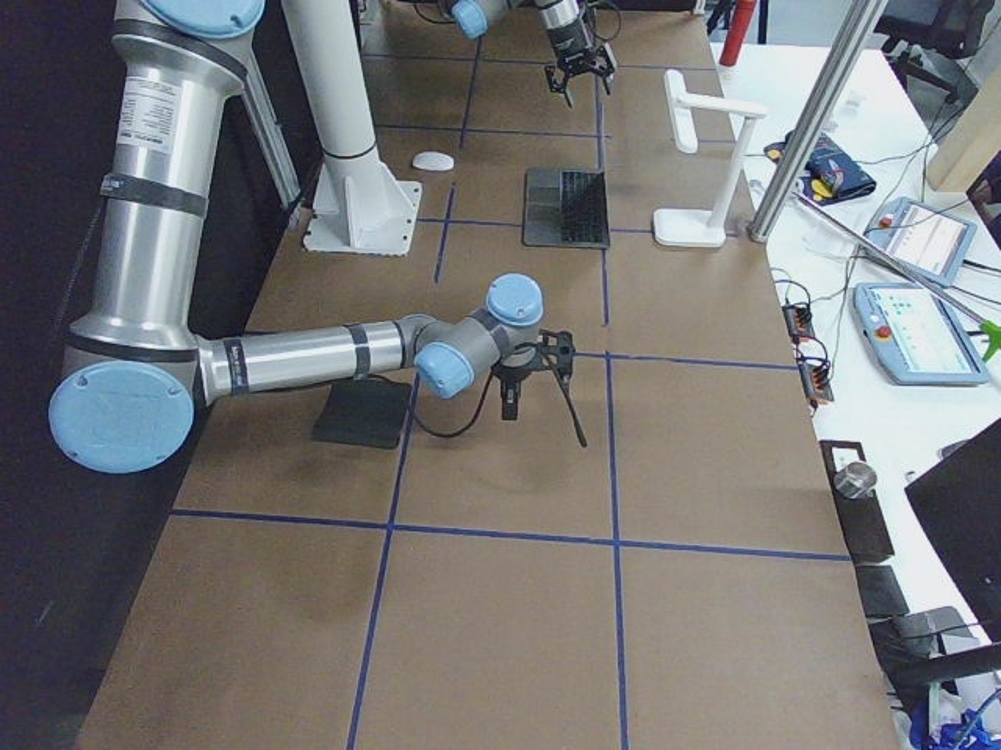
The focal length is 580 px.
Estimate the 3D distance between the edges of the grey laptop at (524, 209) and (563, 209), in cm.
10.1
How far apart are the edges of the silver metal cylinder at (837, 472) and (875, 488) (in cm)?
7.9
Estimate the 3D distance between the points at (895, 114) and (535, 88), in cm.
122.5
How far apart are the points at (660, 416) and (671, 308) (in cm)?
29.0
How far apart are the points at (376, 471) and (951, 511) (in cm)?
96.6
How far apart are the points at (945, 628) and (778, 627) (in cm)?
34.1
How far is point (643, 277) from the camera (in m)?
1.37
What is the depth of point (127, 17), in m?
0.52
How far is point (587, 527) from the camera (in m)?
1.03
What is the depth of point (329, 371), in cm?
80.4
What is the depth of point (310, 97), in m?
1.19
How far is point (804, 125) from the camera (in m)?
1.20
